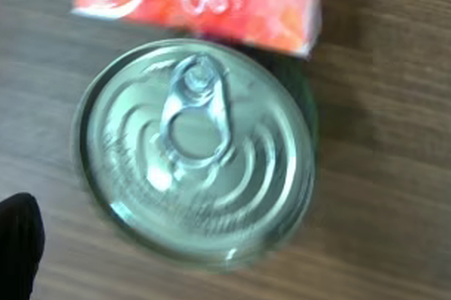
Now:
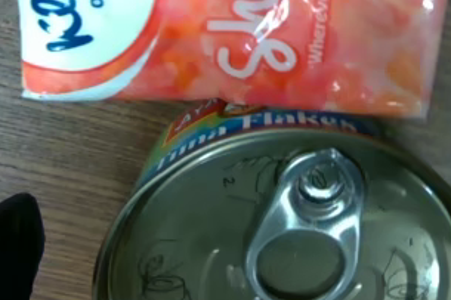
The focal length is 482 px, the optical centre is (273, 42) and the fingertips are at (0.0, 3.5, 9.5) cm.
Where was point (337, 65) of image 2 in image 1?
[251, 12]
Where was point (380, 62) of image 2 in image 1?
[276, 13]
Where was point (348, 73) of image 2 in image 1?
[257, 18]
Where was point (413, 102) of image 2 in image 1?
[297, 42]
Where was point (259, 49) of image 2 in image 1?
out of view
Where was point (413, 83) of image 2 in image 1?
[297, 29]
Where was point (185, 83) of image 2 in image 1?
[166, 14]
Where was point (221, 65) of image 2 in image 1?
[184, 5]
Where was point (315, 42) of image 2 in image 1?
out of view
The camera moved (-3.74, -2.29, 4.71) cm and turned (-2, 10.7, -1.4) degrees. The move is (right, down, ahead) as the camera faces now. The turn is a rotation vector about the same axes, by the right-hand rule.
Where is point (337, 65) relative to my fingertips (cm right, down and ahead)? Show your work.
Same point in image 1: (251, 12)
Lens distortion: small
Without the rotation = (251, 12) rotated by (2, -10.7, 1.4) degrees = (160, -8)
Shift in x = 160 - 337 = -177 px
Pixels from centre = 160 - 273 = -113 px
Depth = (focal length × move right - pixels from centre × move ahead) / shift = (482 × (-3.74) - (-113) × 4.71) / (-177) = (-1802.68 - (-532.23)) / (-177) = -1270.45 / (-177) = 7.2 cm
Right of the camera = (x - centre x) × depth / focal length = (337 - 273) × 7.2 / 482 = 1.0 cm
Down from the camera = (y - centre y) × depth / focal length = (65 - 42) × 7.2 / 482 = 0.3 cm
Offset = (right, down, depth) - fingertips = (1.0, 0.3, 7.2) - (0.0, 3.5, 9.5) = (1.0, -3.2, -2.3) cm
Between the fingers? no
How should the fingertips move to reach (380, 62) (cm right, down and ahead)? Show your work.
Same point in image 1: (276, 13)
Lens distortion: small
Without the rotation = (276, 13) rotated by (2, -10.7, 1.4) degrees = (186, -6)
Shift in x = 186 - 380 = -194 px
Pixels from centre = 186 - 273 = -87 px
Depth = (focal length × move right - pixels from centre × move ahead) / shift = (482 × (-3.74) - (-87) × 4.71) / (-194) = (-1802.68 - (-409.77)) / (-194) = -1392.91 / (-194) = 7.2 cm
Right of the camera = (x - centre x) × depth / focal length = (380 - 273) × 7.2 / 482 = 1.6 cm
Down from the camera = (y - centre y) × depth / focal length = (62 - 42) × 7.2 / 482 = 0.3 cm
Offset = (right, down, depth) - fingertips = (1.6, 0.3, 7.2) - (0.0, 3.5, 9.5) = (1.6, -3.2, -2.3) cm
Between the fingers? no
